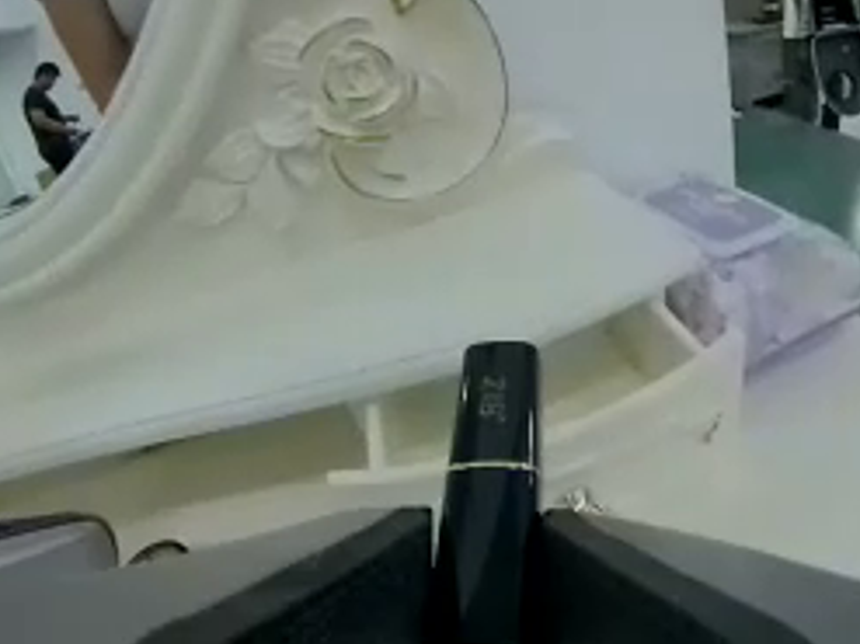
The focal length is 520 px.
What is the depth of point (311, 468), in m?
0.29
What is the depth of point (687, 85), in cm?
37.3
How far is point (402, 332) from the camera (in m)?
0.23
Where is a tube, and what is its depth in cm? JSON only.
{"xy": [492, 478], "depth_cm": 11.3}
